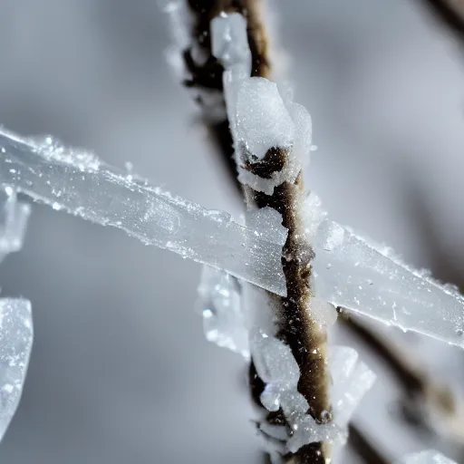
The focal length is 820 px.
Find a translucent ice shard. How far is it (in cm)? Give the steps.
Position in the image: (223, 311)
Endpoints: (209, 267), (245, 357)
Span in the image = √((245 - 209)² + (357 - 267)²) = 97 px
Real span ≈ 1.2 cm
Distance = focal length · real span / span in the image = 820 · 1.2 / 97 = 10.1 cm
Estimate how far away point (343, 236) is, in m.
0.087
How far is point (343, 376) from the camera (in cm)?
10.0
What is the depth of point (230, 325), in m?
0.101
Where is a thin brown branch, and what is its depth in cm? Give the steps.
Position in the image: (281, 199)
Endpoints: (216, 0), (324, 460)
Span in the image = √((324 - 216)² + (460 - 0)²) = 473 px
Real span ≈ 5.1 cm
Distance = focal length · real span / span in the image = 820 · 5.1 / 473 = 8.8 cm
